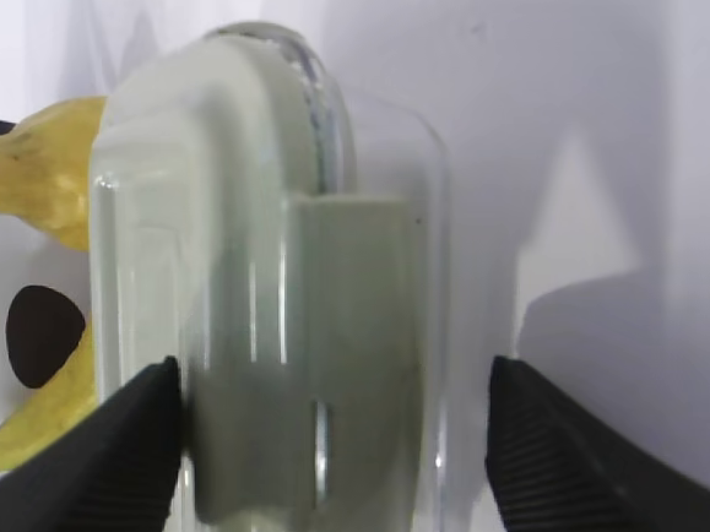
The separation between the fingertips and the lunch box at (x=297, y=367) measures 25 millimetres.
